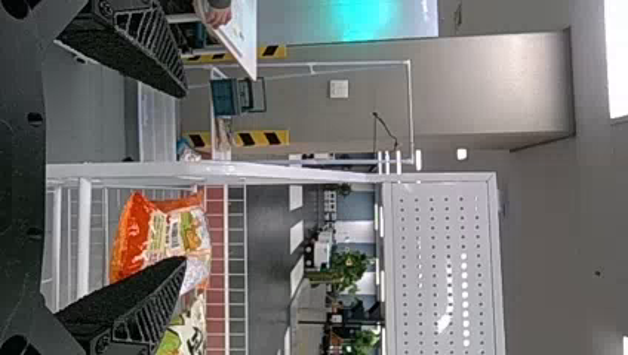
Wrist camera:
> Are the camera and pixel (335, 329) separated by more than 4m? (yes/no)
Yes.
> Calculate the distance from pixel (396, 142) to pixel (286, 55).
Around 0.99m.
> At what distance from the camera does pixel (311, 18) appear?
Around 2.51m.
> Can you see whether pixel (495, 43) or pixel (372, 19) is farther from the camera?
Pixel (372, 19).
